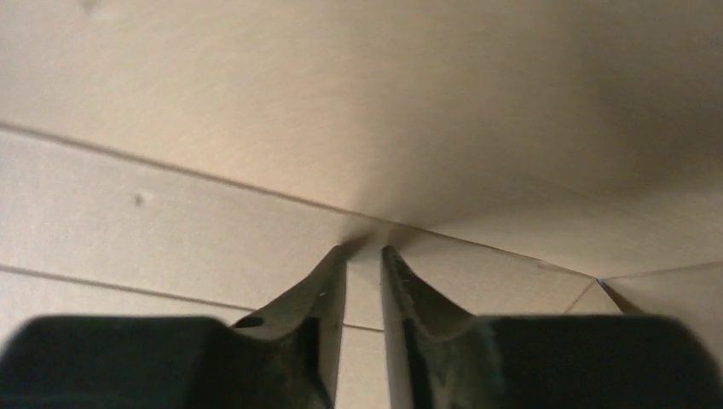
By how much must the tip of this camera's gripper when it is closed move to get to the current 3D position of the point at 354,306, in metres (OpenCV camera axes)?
(-0.004, 0.023, 0.007)

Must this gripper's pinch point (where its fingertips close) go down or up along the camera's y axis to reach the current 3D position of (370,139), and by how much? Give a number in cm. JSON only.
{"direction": "up", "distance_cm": 4.1}

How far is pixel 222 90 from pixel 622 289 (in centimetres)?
17.7

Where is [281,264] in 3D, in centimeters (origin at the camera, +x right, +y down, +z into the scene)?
(-3.4, 2.3, 14.9)

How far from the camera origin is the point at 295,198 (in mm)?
133

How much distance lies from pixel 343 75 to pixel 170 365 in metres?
0.091

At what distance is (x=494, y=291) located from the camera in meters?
0.159

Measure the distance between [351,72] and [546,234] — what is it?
9.8 centimetres

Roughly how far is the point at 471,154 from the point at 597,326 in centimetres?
9.5

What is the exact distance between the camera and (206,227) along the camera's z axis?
5.53 inches

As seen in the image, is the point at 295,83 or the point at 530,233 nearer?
the point at 295,83

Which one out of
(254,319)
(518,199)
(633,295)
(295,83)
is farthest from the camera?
(633,295)

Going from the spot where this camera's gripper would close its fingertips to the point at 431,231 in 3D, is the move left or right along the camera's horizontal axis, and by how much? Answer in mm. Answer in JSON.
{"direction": "right", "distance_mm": 27}

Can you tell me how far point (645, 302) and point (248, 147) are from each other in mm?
169

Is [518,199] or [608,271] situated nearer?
[518,199]

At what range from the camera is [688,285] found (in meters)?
0.141

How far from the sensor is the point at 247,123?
4.64 inches

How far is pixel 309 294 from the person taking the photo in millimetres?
100

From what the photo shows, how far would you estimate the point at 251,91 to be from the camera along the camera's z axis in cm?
11.2

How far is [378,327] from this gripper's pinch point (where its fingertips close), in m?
0.038

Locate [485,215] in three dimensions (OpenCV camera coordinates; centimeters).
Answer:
(4.5, 0.2, 13.8)

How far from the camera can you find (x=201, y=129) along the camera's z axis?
0.121 meters

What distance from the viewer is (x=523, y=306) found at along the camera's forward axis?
165 millimetres

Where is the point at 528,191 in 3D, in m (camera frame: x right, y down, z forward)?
(0.059, -0.006, 0.132)

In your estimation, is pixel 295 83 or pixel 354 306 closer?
pixel 295 83

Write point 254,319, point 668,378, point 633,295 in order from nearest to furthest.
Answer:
point 668,378 < point 254,319 < point 633,295

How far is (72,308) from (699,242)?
259mm
